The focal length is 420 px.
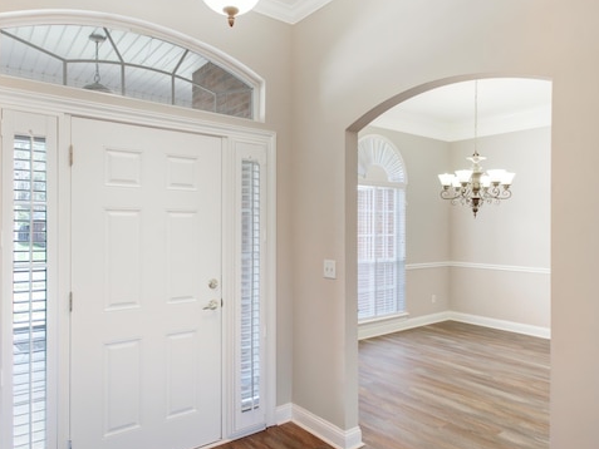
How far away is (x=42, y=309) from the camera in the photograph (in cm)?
223

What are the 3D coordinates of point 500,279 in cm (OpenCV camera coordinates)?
(285, 78, 604)

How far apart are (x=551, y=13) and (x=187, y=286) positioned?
2420 millimetres

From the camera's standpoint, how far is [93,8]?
7.89ft

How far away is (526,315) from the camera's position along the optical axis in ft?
18.8

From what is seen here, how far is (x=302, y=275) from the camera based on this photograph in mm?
3154

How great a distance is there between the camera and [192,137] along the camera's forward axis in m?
2.75

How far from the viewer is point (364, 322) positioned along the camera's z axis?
557cm

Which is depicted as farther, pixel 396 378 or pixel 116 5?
pixel 396 378

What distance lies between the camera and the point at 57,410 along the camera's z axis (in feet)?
7.44

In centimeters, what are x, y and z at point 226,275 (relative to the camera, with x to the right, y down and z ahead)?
(-50, 35, 288)

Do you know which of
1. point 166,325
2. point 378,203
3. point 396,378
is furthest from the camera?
point 378,203

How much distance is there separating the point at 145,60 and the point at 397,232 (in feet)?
14.0

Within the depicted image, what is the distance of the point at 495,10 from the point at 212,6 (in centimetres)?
135

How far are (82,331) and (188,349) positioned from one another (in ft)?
2.19

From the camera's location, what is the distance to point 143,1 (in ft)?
8.44

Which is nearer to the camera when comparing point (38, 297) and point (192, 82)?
point (38, 297)

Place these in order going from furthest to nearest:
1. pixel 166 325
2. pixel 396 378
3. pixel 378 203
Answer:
1. pixel 378 203
2. pixel 396 378
3. pixel 166 325

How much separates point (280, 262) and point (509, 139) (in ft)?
14.4

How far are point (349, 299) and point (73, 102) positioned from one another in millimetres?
2049

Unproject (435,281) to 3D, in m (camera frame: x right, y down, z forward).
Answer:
(2.07, 0.88, 6.48)

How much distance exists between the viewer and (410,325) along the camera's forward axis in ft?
20.1

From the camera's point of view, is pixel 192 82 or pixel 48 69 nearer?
pixel 48 69
